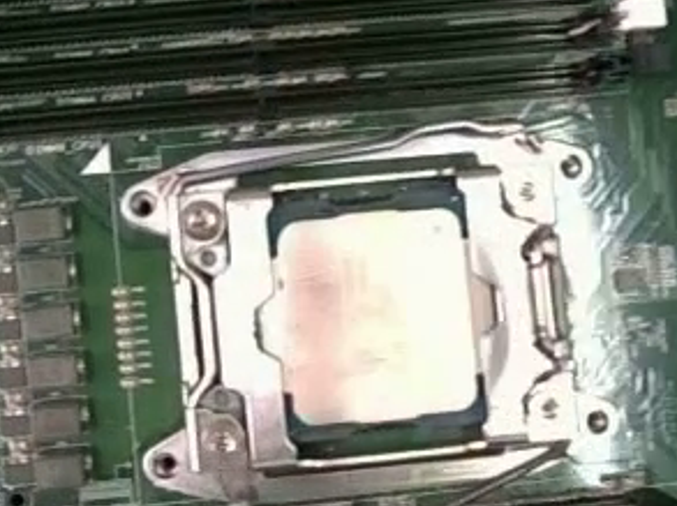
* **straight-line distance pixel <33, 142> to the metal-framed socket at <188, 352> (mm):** 57
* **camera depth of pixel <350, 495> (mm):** 201
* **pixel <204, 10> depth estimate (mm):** 197
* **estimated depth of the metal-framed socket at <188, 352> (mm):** 194
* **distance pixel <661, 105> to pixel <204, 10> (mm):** 105
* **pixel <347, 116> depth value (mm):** 202
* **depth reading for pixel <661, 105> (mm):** 213
